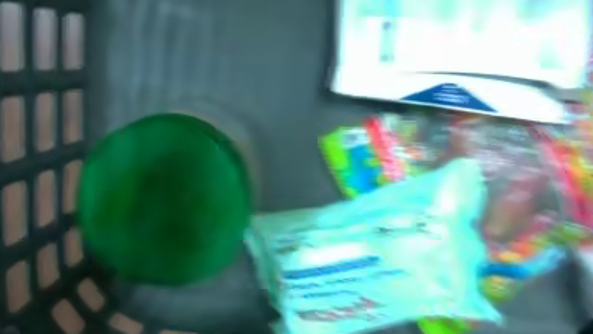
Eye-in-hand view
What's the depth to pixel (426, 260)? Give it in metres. 0.248
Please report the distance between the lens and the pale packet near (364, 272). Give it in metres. 0.250
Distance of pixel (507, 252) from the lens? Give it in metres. 0.261
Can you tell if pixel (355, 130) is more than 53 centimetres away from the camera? no
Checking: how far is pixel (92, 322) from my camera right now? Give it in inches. 10.0
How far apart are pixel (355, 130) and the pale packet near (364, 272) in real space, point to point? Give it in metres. 0.072
